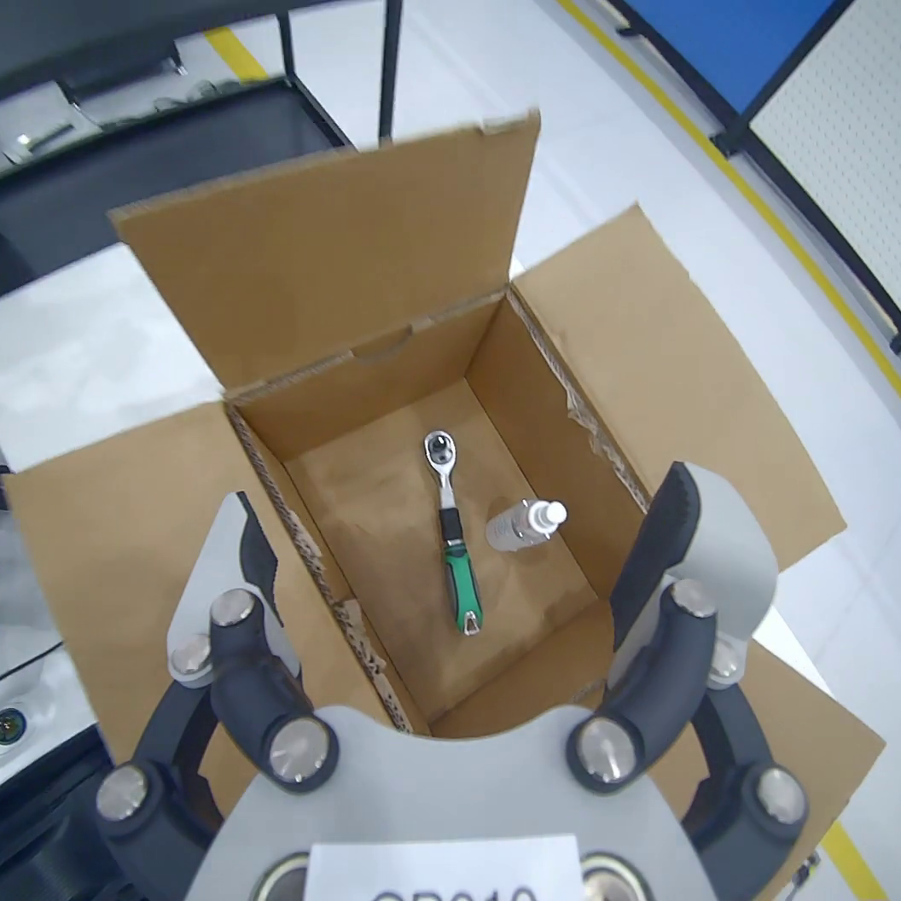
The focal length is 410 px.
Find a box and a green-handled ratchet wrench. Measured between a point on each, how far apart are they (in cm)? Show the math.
Box: pixel (348, 256), depth ≈ 23.4 cm
Green-handled ratchet wrench: pixel (455, 546), depth ≈ 40.5 cm
Offset across the image ≈ 21.3 cm
Depth offset = 40.5 - 23.4 = 17.1 cm
Straight-line distance = √(offset across the image² + depth offset²) = √(21.3² + 17.1²) = 27.3 cm
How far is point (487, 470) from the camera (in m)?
0.456
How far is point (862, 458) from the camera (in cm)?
154.5
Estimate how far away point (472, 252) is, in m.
0.287
